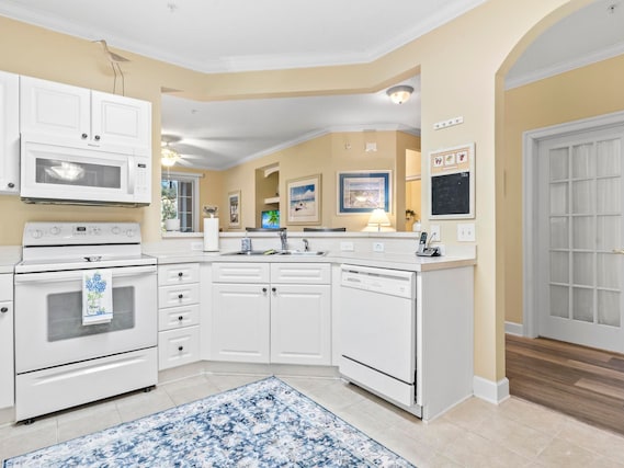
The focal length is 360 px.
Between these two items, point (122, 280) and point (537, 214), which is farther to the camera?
point (537, 214)

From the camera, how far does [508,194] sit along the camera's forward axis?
374 cm

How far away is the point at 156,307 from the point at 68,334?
52 centimetres

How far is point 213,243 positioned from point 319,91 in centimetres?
168

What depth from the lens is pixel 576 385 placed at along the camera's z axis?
2.50 m

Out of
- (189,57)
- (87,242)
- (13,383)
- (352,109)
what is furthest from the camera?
(352,109)

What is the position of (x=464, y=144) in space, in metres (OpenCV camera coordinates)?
(1.05, -0.62, 2.45)

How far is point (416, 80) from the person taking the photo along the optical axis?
3.77 m

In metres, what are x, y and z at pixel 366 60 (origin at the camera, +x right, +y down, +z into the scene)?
(0.49, -1.54, 3.16)

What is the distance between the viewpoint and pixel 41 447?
1.86m

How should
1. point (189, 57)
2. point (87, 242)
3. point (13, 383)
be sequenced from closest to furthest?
point (13, 383) → point (87, 242) → point (189, 57)

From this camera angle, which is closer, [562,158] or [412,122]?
[562,158]

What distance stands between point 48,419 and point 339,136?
4737 mm

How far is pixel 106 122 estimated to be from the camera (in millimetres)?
2536

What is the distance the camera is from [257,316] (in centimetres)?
269

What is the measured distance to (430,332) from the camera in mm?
2063

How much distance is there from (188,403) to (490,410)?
1.90 meters

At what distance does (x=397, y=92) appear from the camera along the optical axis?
3.89m

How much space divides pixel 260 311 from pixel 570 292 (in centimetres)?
305

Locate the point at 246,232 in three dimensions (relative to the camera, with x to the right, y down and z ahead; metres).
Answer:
(-0.60, -0.01, 3.24)

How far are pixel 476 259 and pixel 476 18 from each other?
1.63 m

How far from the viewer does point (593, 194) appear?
3.32 metres
